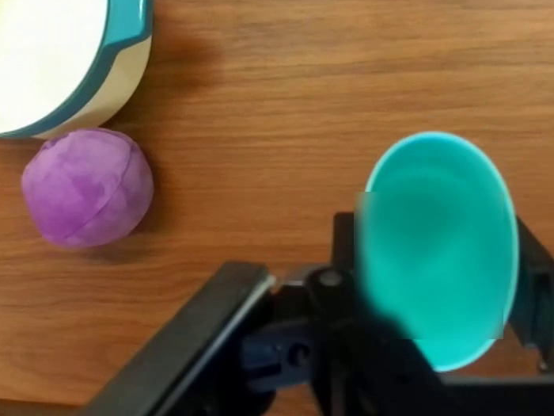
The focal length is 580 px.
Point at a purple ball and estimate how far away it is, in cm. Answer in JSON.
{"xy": [85, 178], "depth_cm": 28.7}
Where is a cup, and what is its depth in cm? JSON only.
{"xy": [8, 20], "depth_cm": 34.8}
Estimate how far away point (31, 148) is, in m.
0.355
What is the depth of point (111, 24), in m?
0.278
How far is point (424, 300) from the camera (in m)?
0.121
